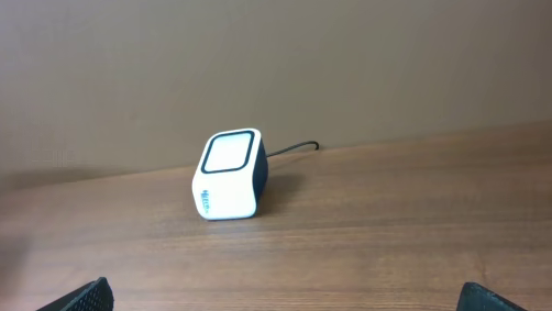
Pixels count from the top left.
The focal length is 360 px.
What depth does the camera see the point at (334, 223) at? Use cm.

I'd estimate 42.6 centimeters.

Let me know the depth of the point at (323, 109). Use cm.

Around 59.9 centimeters.

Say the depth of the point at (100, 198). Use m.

About 0.669 meters.

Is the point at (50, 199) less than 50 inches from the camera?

Yes

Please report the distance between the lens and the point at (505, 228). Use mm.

352 millimeters, roughly.

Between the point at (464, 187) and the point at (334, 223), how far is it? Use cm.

Roughly 16.7 centimeters in a straight line.

